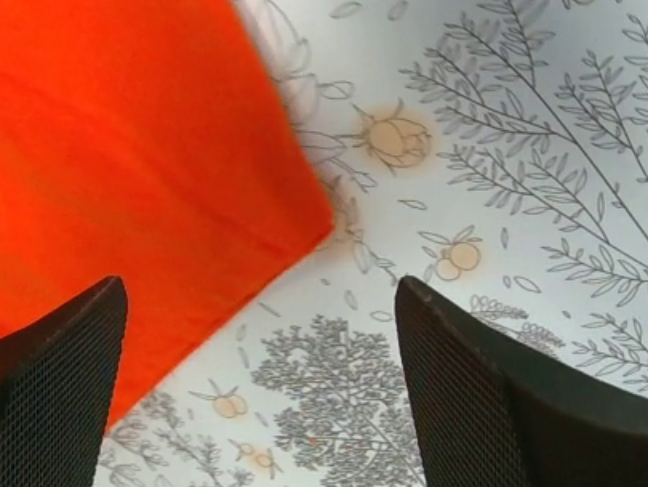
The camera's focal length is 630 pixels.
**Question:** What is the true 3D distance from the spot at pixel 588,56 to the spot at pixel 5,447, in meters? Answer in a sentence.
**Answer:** The spot at pixel 588,56 and the spot at pixel 5,447 sit about 0.170 meters from each other.

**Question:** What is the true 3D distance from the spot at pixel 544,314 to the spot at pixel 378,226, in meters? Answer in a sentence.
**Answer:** The spot at pixel 544,314 and the spot at pixel 378,226 sit about 0.062 meters from each other.

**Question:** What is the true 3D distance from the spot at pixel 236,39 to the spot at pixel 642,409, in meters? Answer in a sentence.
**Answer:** The spot at pixel 236,39 and the spot at pixel 642,409 sit about 0.156 meters from each other.

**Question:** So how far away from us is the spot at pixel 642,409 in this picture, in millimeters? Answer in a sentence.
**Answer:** In camera coordinates, the spot at pixel 642,409 has a depth of 78 millimeters.

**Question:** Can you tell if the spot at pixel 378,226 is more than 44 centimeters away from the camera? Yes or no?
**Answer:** No

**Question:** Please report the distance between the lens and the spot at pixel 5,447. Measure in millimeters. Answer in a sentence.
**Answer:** In this image, the depth of the spot at pixel 5,447 is roughly 79 millimeters.

